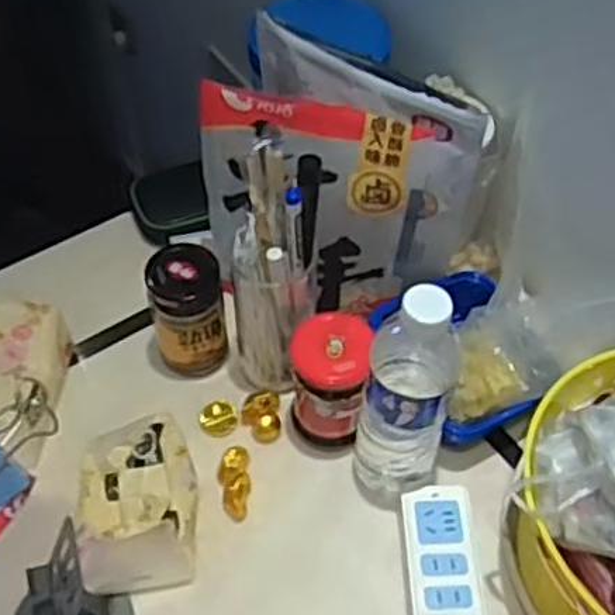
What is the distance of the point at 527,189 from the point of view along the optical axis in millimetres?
814

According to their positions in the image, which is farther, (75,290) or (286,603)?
(75,290)

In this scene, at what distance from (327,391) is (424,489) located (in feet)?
0.387

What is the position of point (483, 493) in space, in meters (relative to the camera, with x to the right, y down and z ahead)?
(0.149, 0.157, 0.739)

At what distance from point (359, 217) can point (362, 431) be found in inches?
6.90

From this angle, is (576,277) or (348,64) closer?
(348,64)

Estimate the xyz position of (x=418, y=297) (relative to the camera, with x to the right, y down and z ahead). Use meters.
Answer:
(0.071, -0.006, 0.558)

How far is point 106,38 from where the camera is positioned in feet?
5.221

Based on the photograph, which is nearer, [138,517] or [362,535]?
[138,517]

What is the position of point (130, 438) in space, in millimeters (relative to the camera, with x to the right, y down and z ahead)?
(-141, 104, 701)

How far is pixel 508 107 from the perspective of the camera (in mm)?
753

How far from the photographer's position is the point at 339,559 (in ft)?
2.350

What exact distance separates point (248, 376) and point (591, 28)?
0.415 metres

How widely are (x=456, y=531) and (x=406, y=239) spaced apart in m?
0.241

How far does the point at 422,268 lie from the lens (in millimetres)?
795

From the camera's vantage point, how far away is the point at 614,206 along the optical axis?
2.379 ft

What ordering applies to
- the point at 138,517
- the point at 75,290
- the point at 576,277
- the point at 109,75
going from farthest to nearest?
the point at 109,75
the point at 75,290
the point at 576,277
the point at 138,517

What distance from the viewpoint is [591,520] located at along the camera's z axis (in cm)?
56.9

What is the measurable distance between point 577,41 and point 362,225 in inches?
9.23

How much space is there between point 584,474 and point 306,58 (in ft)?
1.248

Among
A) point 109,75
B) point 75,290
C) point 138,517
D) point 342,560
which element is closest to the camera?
point 138,517

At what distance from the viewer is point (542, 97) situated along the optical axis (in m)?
0.762

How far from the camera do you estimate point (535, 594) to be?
26.61 inches
